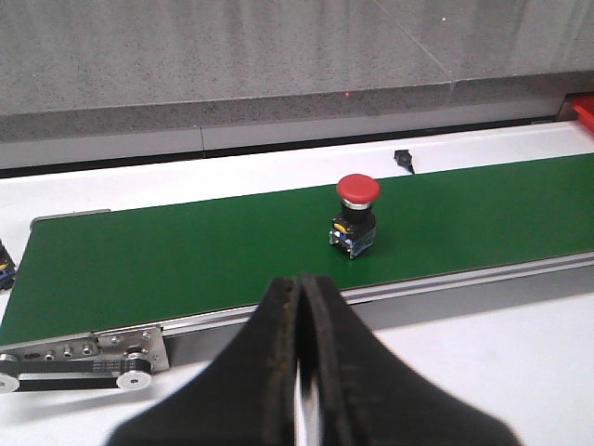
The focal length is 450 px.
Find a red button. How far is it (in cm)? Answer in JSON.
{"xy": [359, 190], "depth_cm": 39.4}
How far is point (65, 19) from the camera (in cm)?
82.8
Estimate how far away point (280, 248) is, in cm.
44.5
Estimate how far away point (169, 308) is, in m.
0.391
